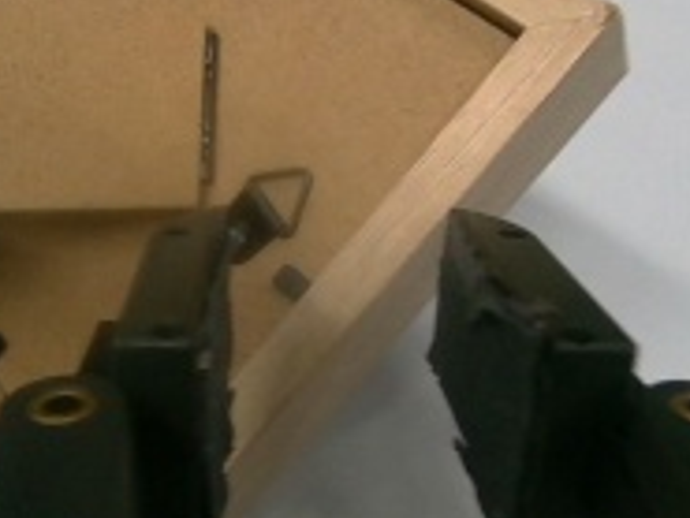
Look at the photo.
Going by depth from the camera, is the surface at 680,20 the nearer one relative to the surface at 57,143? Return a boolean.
false
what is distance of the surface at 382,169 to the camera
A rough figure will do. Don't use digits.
one hundred twenty-seven millimetres
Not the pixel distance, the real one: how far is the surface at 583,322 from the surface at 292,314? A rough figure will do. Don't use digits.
fifty-four millimetres
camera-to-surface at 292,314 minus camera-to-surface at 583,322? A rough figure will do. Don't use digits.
forty-five millimetres
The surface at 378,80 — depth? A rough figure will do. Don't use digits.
one hundred thirty millimetres
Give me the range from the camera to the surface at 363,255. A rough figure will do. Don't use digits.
one hundred twenty-one millimetres
